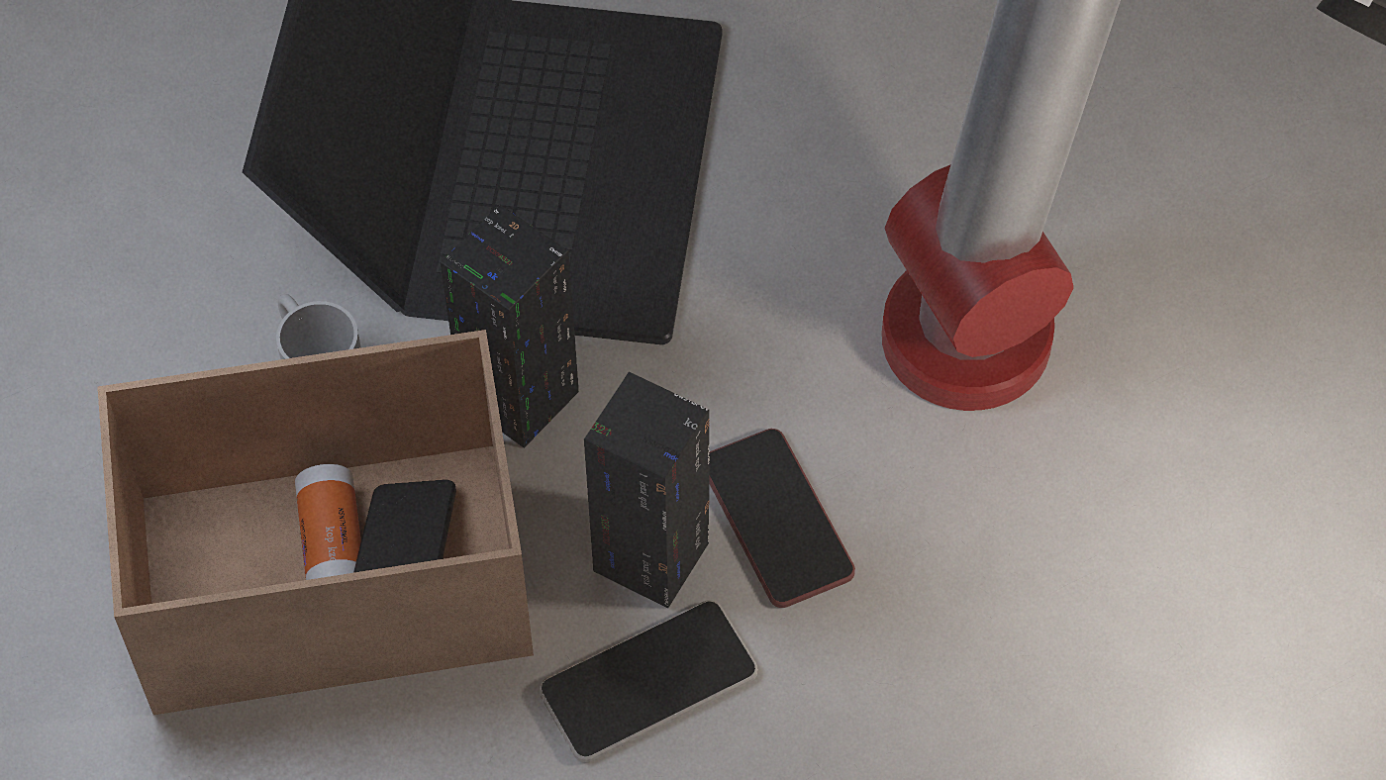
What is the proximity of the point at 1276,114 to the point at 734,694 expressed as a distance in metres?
0.746

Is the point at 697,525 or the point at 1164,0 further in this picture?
the point at 1164,0

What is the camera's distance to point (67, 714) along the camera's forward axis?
7.160 ft

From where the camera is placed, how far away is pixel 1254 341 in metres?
2.359

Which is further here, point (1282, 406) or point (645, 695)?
point (1282, 406)

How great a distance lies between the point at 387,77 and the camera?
240.0cm

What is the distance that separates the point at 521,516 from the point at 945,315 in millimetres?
381

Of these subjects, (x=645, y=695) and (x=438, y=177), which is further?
(x=438, y=177)

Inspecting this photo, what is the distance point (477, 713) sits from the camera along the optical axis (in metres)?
2.182

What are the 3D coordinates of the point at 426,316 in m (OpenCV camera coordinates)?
(-0.226, -0.063, 2.367)

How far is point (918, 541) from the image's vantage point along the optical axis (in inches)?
88.95

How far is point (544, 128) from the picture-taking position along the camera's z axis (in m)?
2.461

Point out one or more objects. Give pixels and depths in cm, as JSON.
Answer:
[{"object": "box", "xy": [648, 488], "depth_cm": 207.5}]

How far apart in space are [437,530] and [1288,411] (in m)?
0.712

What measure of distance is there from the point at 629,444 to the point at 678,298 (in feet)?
1.113

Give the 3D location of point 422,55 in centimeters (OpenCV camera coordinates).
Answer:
(-23.8, -29.3, 245.1)

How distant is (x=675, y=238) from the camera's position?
2.401m

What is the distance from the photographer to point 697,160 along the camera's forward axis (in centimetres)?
244.3
